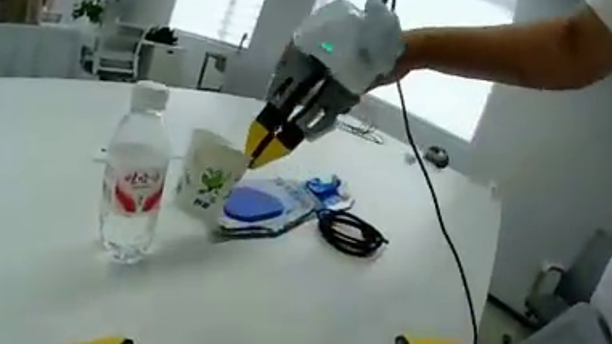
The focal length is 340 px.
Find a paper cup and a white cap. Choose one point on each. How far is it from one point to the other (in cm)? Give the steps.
Paper cup: pixel (214, 164), depth ~ 32.9 cm
White cap: pixel (150, 95), depth ~ 26.3 cm
Difference in the image plane ~ 7.0 cm
Depth difference = 32.9 - 26.3 = 6.6 cm
Total distance = sqrt(difference in the image plane**2 + depth difference**2) = sqrt(7.0**2 + 6.6**2) = 9.6 cm
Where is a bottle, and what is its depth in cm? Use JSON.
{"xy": [138, 147], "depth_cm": 27.2}
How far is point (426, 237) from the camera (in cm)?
65.9
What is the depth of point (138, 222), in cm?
30.3
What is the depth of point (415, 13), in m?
2.233
